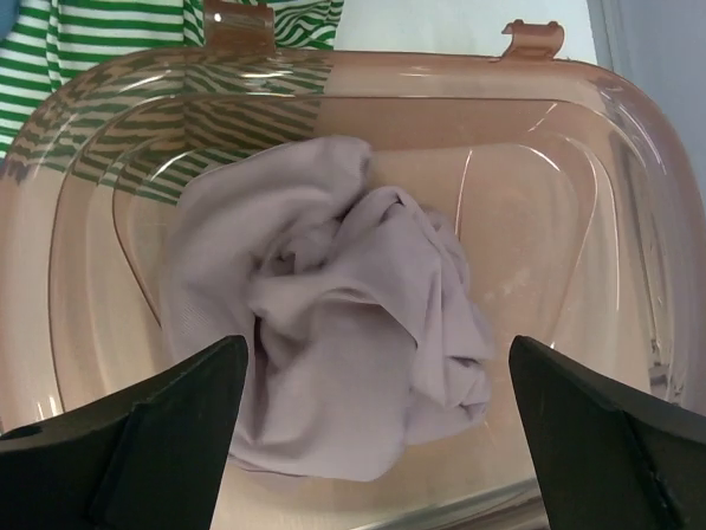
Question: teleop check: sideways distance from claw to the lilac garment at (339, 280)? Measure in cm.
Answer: It comes to 2.4 cm to the left.

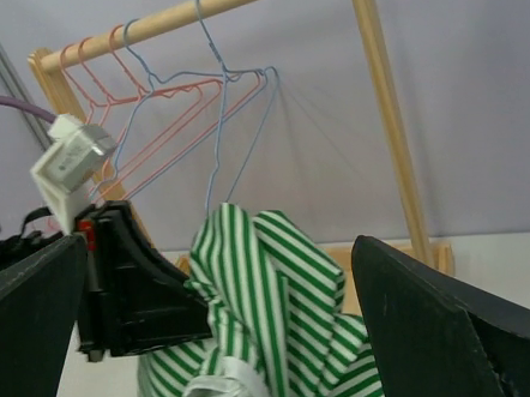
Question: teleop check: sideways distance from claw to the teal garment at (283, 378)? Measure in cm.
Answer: It comes to 3.8 cm to the right.

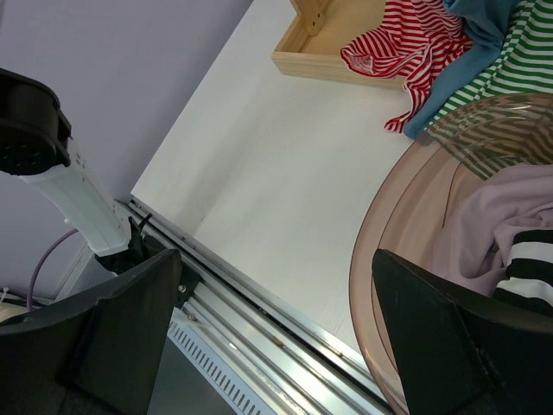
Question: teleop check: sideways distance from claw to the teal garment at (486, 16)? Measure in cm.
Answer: It comes to 21.7 cm to the right.

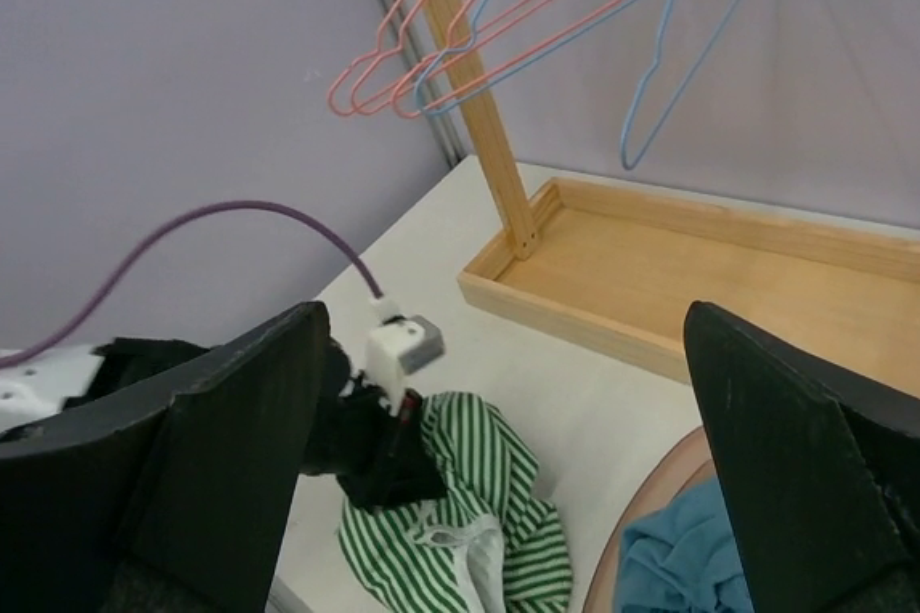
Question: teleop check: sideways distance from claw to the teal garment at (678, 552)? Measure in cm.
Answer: It comes to 11.5 cm to the right.

